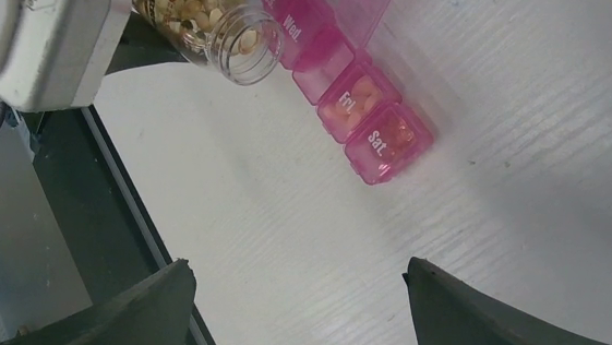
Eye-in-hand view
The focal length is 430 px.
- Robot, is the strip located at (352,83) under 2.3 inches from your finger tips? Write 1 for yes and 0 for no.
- 0
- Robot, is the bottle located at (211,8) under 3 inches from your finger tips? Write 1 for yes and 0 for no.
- 0
